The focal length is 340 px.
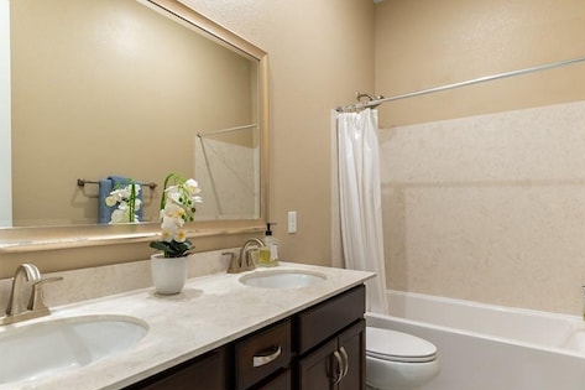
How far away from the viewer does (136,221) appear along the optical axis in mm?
1168

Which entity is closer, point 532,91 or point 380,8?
point 532,91

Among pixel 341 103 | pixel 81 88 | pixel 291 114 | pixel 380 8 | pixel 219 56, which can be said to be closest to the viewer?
pixel 81 88

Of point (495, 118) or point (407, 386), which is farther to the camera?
point (495, 118)

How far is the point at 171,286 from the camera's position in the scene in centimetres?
107

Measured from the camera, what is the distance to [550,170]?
8.10 ft

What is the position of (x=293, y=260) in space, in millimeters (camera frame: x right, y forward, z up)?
(-1, 1997, -382)

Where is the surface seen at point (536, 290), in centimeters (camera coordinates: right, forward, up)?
(160, 247, -64)

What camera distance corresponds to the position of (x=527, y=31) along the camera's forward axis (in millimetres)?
2584

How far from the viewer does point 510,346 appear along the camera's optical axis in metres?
1.93

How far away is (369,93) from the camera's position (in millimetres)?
3014

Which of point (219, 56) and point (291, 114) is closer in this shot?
point (219, 56)

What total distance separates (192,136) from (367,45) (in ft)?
6.98

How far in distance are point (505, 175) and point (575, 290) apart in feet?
2.72

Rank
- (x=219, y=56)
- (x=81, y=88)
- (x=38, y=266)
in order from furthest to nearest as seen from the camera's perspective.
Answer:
(x=219, y=56) → (x=81, y=88) → (x=38, y=266)

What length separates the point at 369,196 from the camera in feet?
7.74

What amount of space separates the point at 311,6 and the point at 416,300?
7.42 ft

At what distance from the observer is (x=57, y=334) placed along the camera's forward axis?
2.63 feet

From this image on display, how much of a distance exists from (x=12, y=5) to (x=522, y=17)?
117 inches

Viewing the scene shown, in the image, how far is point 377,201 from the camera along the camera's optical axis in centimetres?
239

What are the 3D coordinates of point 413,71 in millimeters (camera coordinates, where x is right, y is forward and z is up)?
(970, 2965, 1006)

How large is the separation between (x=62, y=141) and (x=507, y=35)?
2.91 m

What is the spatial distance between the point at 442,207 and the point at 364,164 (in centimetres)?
85
